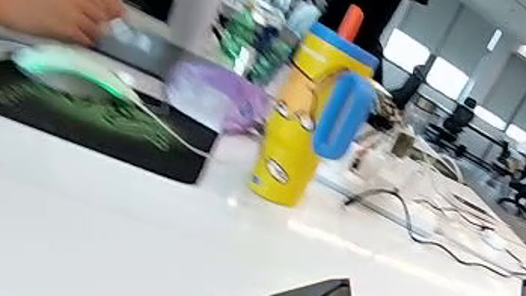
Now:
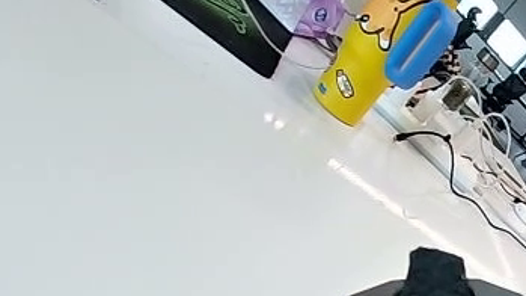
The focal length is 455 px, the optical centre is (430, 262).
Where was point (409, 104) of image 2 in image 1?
[352, 167]
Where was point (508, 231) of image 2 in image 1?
[480, 263]
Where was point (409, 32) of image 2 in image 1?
[328, 108]
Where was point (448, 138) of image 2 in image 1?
[395, 191]
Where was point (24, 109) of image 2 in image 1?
out of view
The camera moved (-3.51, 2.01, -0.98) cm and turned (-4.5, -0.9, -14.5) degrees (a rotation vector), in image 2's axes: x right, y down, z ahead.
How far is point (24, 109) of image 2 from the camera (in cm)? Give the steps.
In image 1: out of view, so can't triangulate
Estimated depth ≈ 23.2 cm
